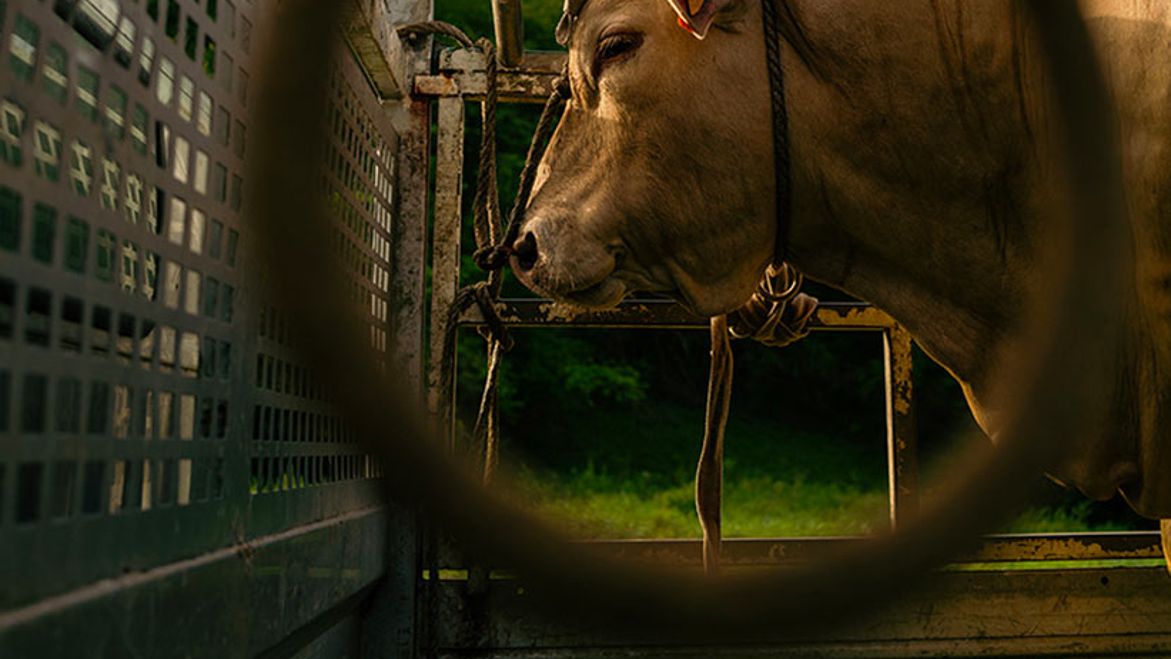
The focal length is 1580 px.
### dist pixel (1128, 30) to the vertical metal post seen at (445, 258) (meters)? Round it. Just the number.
1.09

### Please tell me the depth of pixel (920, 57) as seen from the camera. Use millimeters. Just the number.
1847

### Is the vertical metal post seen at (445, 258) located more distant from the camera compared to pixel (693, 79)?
Yes

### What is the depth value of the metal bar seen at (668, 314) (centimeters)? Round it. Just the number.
230

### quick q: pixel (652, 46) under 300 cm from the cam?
Yes

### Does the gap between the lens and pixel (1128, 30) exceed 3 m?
No

